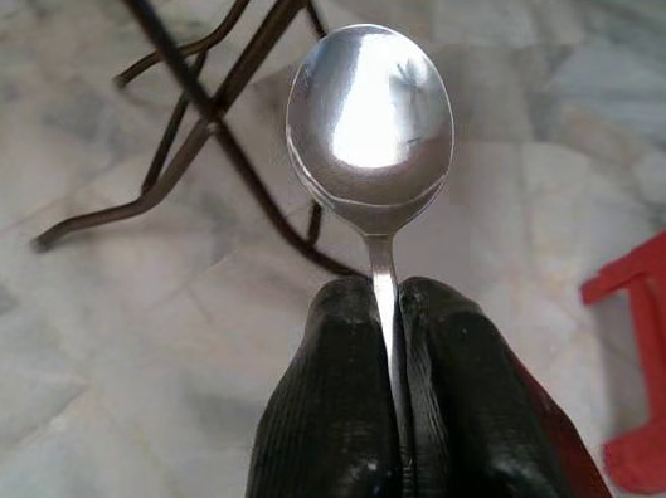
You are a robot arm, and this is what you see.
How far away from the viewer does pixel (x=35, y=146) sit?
~91.2 centimeters
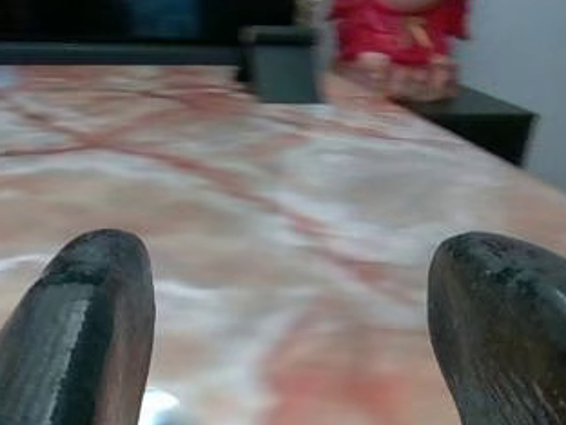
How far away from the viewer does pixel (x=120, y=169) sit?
~45.6 centimeters
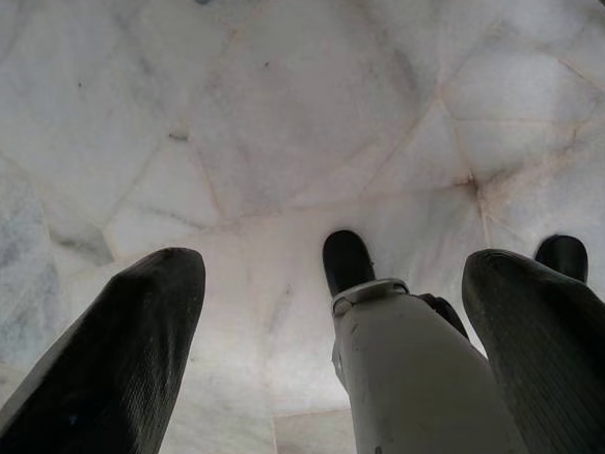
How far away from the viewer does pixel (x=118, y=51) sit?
~70.3 centimeters
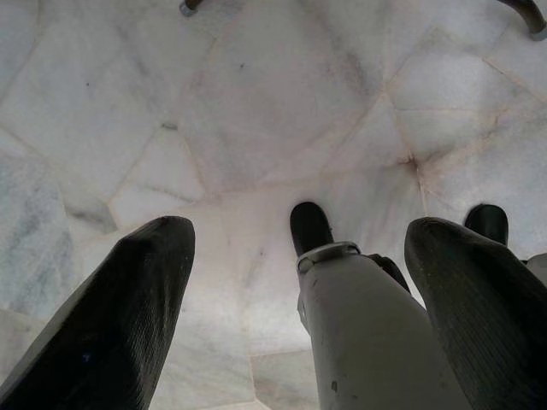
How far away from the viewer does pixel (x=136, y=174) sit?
~69.7 centimeters
